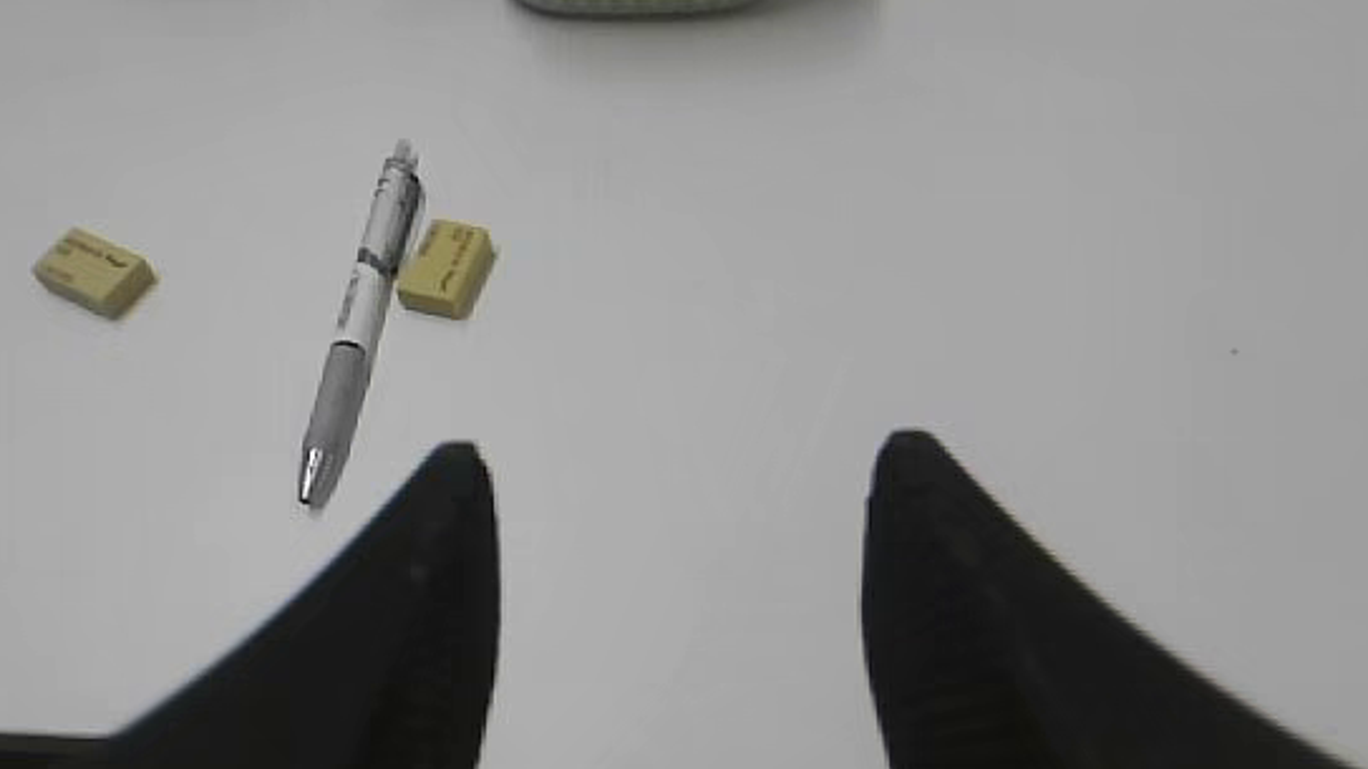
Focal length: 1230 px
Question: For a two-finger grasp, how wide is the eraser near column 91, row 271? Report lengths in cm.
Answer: 2.2 centimeters

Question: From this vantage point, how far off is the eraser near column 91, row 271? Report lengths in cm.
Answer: 41.0 centimeters

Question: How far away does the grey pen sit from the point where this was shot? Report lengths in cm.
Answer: 43.1 centimeters

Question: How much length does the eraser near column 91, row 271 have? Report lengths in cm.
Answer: 3.4 centimeters

